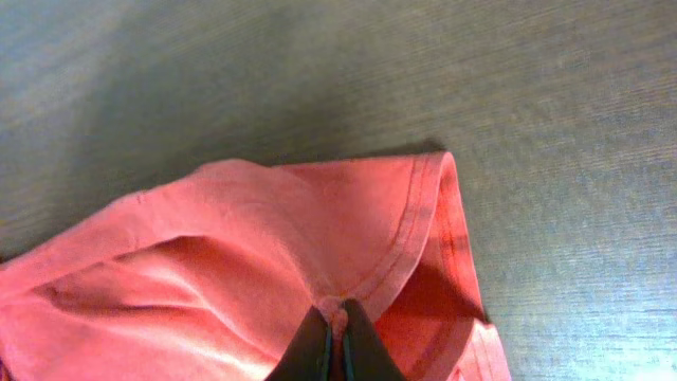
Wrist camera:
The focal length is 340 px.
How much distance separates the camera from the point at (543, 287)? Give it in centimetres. 17cm.
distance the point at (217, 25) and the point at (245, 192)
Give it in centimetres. 12cm.
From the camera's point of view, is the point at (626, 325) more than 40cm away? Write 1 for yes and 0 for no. 0
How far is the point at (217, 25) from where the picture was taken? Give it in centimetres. 24cm.
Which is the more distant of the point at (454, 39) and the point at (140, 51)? The point at (140, 51).
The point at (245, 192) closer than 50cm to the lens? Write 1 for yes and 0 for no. 1
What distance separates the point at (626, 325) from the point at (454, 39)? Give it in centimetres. 16cm.
